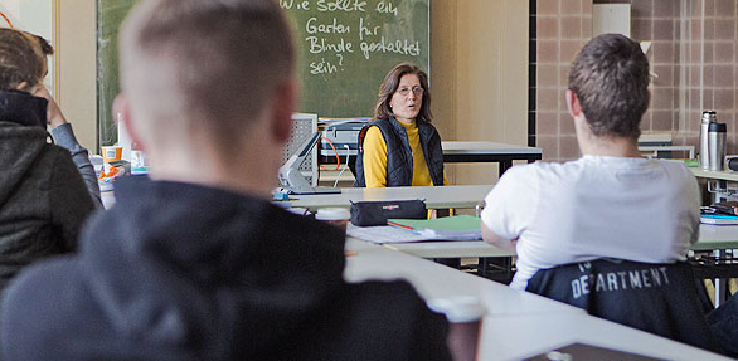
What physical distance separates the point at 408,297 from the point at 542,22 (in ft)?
19.5

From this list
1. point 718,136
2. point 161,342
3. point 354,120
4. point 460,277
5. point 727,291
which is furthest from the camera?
point 354,120

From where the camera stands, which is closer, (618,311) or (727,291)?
(618,311)

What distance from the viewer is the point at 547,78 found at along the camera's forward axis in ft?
21.4

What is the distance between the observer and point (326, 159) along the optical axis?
6066mm

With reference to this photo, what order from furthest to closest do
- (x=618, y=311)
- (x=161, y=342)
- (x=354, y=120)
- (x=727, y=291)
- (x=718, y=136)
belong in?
1. (x=354, y=120)
2. (x=718, y=136)
3. (x=727, y=291)
4. (x=618, y=311)
5. (x=161, y=342)

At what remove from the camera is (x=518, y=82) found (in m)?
6.46

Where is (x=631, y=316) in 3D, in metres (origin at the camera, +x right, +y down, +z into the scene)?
(0.46, 0.24, 1.61)

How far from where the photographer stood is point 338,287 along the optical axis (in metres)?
0.75

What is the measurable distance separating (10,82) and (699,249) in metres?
1.84

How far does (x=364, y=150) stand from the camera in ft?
14.4

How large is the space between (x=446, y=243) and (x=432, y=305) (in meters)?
1.50

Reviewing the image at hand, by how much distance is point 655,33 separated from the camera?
6.80m

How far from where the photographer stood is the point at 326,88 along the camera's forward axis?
6.16 metres

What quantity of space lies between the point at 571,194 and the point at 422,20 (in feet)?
15.1

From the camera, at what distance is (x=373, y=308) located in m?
0.75

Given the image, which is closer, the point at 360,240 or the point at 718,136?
the point at 360,240

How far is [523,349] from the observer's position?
4.52 ft

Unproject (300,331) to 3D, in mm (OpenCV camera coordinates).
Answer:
(-53, 118, 724)

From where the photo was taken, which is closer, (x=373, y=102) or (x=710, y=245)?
(x=710, y=245)

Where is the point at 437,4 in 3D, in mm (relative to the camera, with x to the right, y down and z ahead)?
(471, -1211, 6341)

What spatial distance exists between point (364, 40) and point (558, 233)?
15.0 feet

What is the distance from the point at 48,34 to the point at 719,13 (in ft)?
15.3
